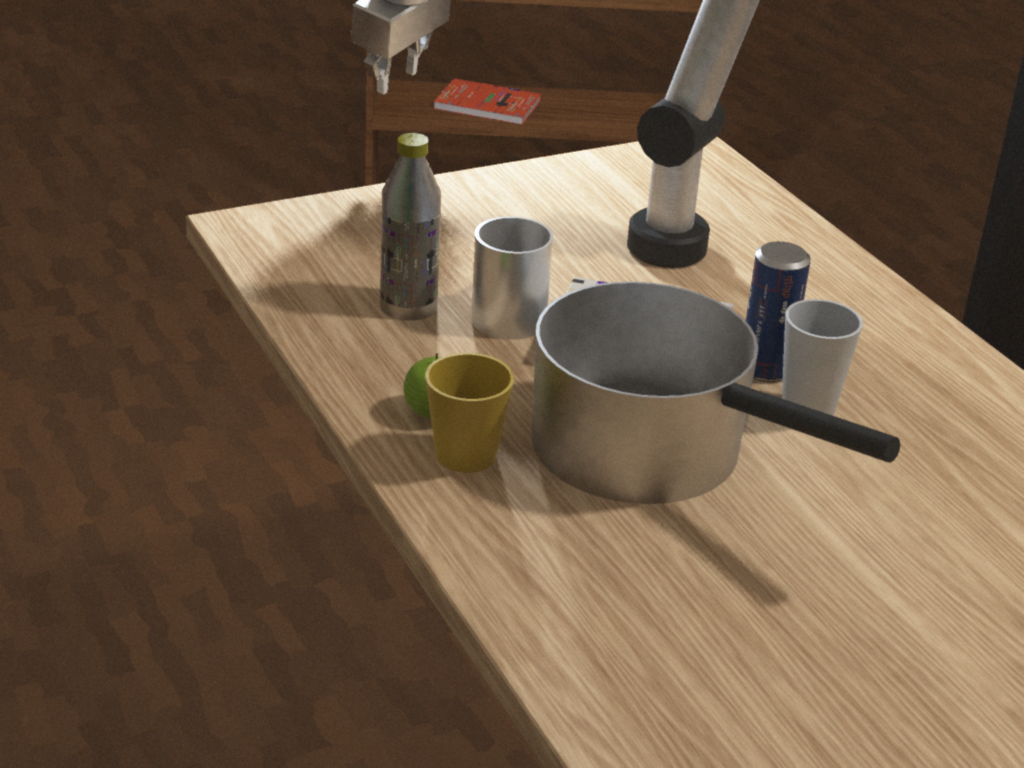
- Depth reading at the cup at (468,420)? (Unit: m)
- 1.52 m
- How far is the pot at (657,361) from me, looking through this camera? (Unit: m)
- 1.68 m
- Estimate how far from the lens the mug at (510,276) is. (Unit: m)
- 1.72 m
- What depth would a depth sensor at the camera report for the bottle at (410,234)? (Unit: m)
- 1.72 m
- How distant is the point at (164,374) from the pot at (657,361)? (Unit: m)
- 1.68 m
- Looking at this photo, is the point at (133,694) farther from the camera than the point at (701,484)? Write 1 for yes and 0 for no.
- 1
